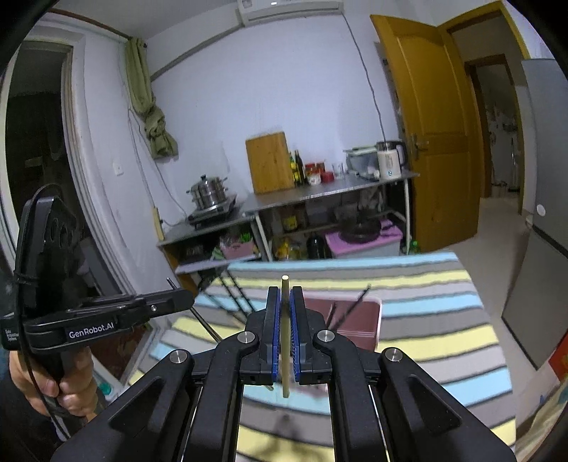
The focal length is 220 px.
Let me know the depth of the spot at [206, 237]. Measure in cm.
153.6 cm or so.
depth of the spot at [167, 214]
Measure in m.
About 1.531 m.
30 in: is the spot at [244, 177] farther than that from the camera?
Yes
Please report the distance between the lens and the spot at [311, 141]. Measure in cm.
Approximately 155.5 cm.
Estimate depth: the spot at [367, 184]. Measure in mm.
1231 mm.
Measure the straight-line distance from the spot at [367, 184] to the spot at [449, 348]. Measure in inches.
I'd say 44.4 in.
